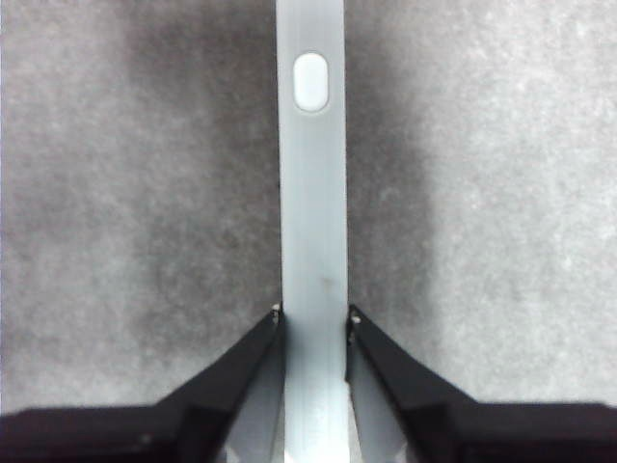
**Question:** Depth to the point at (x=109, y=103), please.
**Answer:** Approximately 136 millimetres.

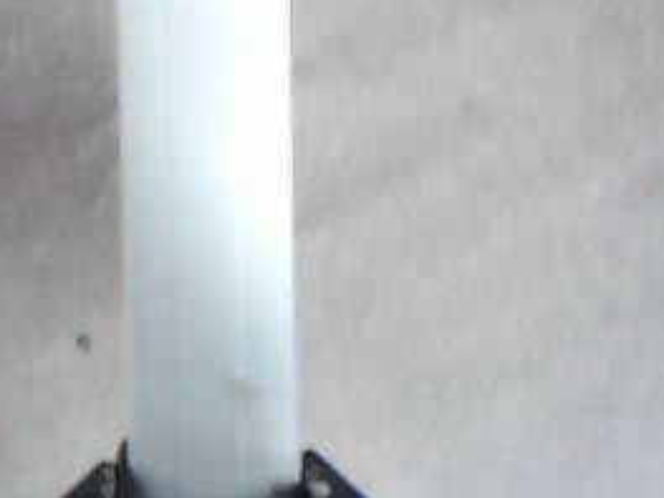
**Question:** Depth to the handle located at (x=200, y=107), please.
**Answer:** Approximately 114 millimetres.

